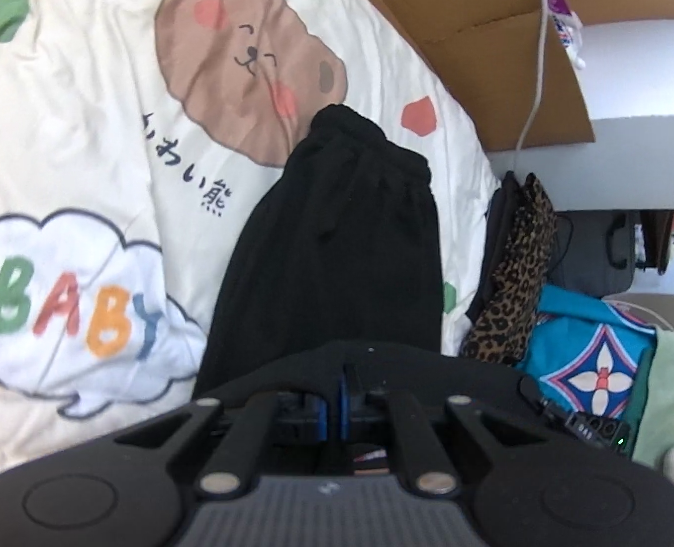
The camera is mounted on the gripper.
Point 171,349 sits 211 millimetres from the camera.
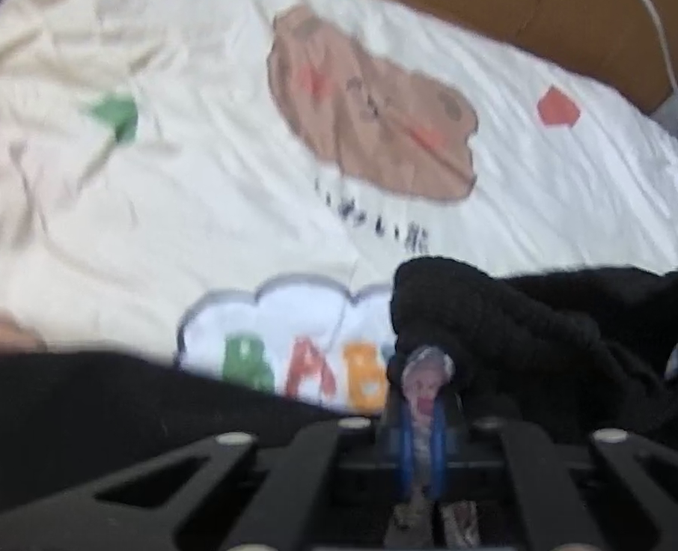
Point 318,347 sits 301 millimetres from the camera.
